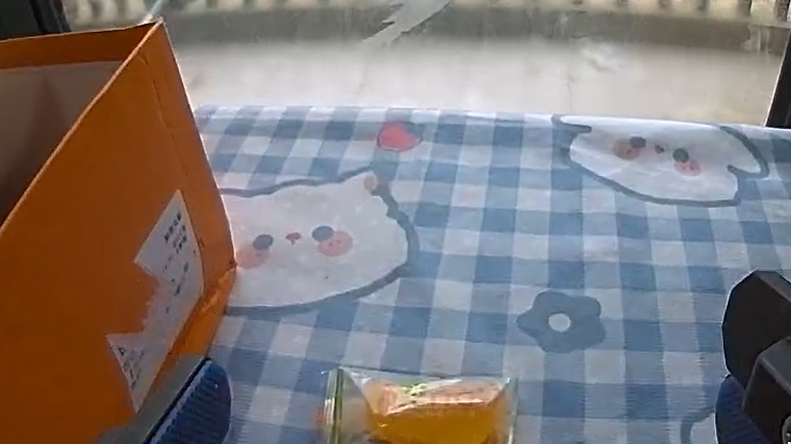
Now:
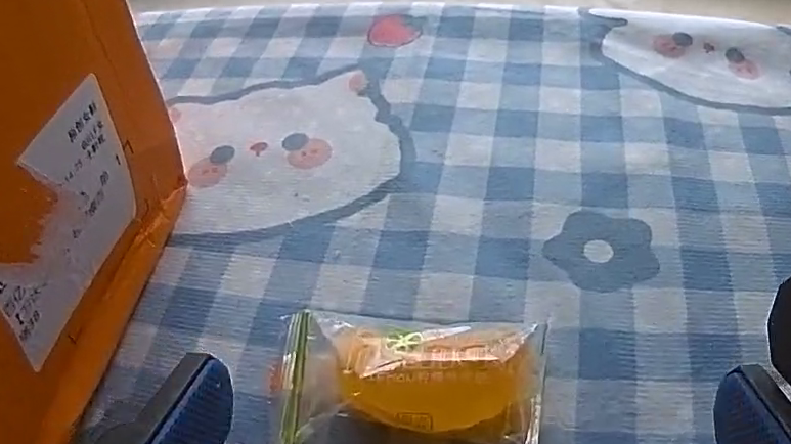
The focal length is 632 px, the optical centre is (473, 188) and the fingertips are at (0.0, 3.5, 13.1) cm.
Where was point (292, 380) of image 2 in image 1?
[332, 418]
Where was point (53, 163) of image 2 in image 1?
[155, 259]
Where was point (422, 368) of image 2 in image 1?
[428, 408]
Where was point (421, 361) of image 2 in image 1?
[428, 403]
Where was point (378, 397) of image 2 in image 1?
[397, 429]
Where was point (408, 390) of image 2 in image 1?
[418, 423]
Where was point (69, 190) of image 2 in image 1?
[164, 278]
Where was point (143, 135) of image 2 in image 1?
[210, 233]
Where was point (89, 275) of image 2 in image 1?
[172, 339]
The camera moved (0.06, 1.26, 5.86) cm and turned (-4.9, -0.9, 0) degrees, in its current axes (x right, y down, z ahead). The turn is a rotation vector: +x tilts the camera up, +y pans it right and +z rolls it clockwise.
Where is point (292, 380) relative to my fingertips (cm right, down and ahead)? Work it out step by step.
Match in image 1: (332, 418)
Lens distortion: large, but it has little effect on this depth
Without the rotation = (332, 418) rotated by (4.9, 0.9, 0) degrees = (346, 358)
Disparity in x = 346 − 292 = 54 px
Pixels from centre = 346 − 473 = -127 px
Depth = (focal length × move right − pixels from centre × move ahead) ÷ disparity = (632 × 0.06 − (-127) × 5.86) ÷ 54 = (37.92 − (-744.22)) ÷ 54 = 782.14 ÷ 54 = 14.5 cm
Right of the camera ≈ -4.4 cm
Down from the camera ≈ 4.7 cm
Offset = (right, down, depth) − fingertips = (-4.4, 4.7, 14.5) − (0.0, 3.5, 13.1) = (-4.4, 1.2, 1.4) cm
If I closed now, would that point be between the fingertips? maybe
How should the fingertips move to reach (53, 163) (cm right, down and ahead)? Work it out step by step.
Match in image 1: (155, 259)
Lens distortion: too large to triangulate
Depth ≈ 12.2 cm
Right of the camera ≈ -9.7 cm
Down from the camera ≈ -0.6 cm
Offset = (right, down, depth) − fingertips = (-9.7, -0.6, 12.2) − (0.0, 3.5, 13.1) = (-9.7, -4.1, -0.9) cm
If I closed now, would that point be between the fingertips? no
